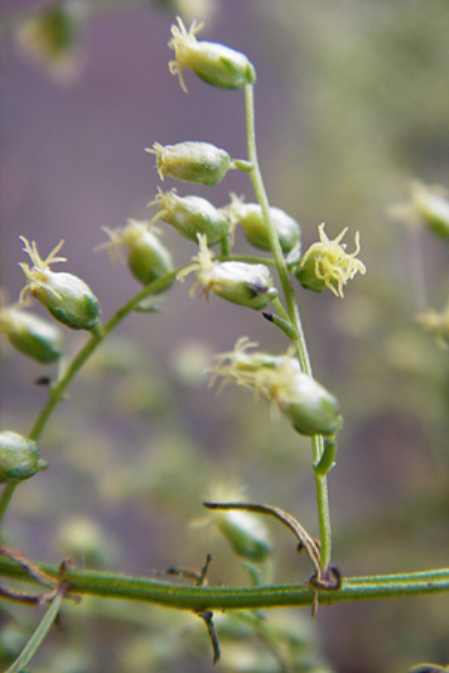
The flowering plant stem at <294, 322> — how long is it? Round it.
roughly 1 in
